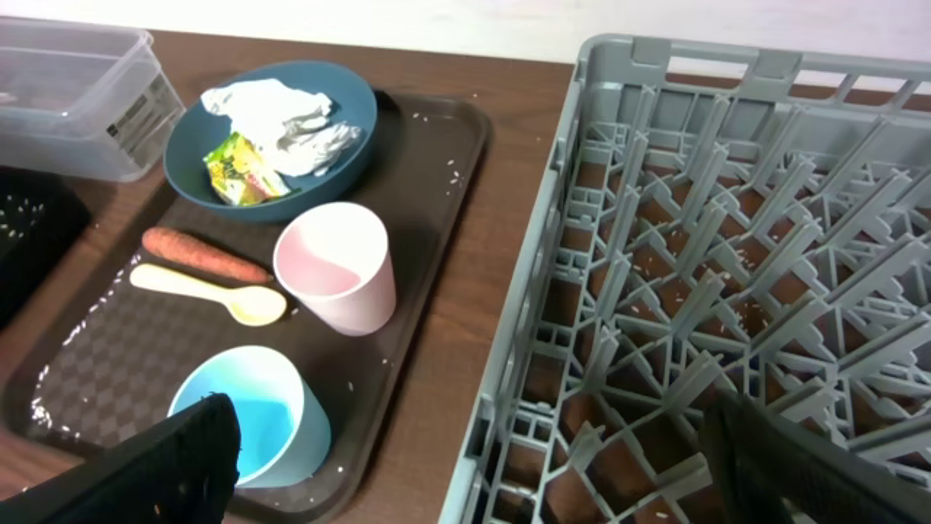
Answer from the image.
Estimate how far the black tray located at (x=131, y=336) sits to the left or right of the gripper tips. Measure in inches. Count right as positive. Answer: -10.7
Which is closer to the hand's fingertips, the pink cup located at (x=335, y=271) or the green-yellow wrapper located at (x=248, y=182)? Answer: pink cup
What's the lateral misalignment of the carrot located at (x=169, y=245) relative to the jaws? Measure in inches. Positive means right. Answer: -9.9
